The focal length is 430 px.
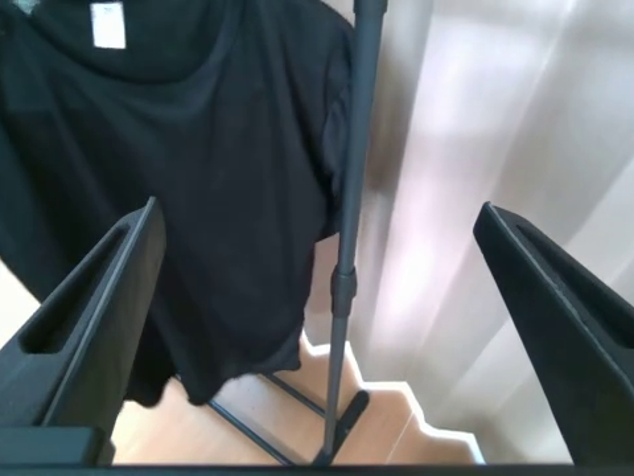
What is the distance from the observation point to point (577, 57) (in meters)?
0.490

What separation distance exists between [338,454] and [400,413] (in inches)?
8.61

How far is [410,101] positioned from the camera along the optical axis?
620 mm

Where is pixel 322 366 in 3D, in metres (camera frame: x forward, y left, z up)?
(1.331, -0.018, -0.402)

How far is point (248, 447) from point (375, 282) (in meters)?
0.579

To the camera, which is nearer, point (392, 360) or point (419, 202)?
point (419, 202)

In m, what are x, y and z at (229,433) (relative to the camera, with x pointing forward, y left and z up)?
(1.139, 0.238, -0.530)

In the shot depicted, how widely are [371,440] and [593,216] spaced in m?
0.868

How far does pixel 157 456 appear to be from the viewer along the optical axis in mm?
1084

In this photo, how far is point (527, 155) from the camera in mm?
592

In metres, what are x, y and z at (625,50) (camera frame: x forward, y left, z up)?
(0.461, -0.322, 0.196)

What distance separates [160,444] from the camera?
1109mm

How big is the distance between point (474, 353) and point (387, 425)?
0.438 m

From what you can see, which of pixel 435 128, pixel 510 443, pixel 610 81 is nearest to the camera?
pixel 610 81

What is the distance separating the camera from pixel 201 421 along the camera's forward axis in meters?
1.156

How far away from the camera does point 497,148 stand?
61.0cm

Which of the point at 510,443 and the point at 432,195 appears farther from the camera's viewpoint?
the point at 510,443

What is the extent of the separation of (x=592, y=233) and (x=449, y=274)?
0.859ft

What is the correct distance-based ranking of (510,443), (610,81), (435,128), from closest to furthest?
(610,81)
(435,128)
(510,443)

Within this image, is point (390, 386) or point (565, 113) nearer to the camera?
point (565, 113)

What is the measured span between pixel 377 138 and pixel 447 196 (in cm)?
14.7

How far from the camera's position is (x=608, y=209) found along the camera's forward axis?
1.886 ft

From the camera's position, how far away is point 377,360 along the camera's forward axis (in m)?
1.165
